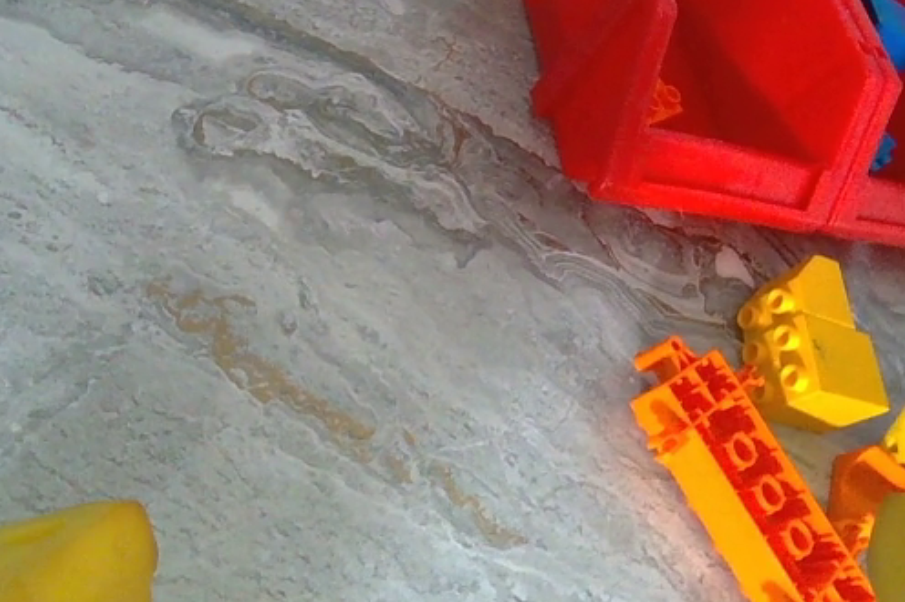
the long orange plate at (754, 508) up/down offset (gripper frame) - 9.5 centimeters down
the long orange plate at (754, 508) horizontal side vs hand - right
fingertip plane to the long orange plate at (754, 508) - 10.5 centimeters
